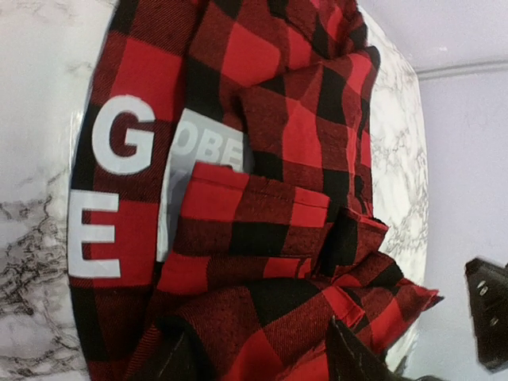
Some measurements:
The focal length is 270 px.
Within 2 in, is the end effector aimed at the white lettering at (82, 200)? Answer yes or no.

no

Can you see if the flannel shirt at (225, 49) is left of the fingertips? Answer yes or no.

yes

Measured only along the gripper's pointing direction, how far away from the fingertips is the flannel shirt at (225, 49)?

4 in

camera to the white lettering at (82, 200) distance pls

4 in

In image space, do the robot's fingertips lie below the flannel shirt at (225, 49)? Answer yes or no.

yes

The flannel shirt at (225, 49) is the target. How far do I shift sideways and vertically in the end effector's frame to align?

left 1 in; up 4 in

